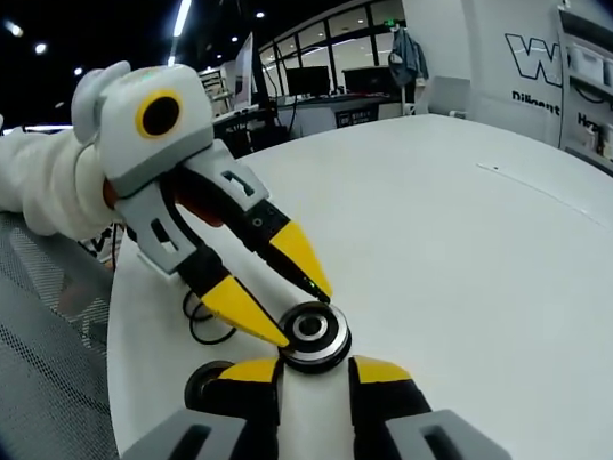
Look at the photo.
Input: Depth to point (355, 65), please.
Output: 313.5 cm
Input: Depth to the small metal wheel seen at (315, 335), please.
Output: 11.9 cm
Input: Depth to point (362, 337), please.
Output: 13.2 cm
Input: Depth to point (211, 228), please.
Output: 28.2 cm
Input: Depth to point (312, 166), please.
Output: 41.6 cm
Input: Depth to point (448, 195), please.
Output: 26.0 cm
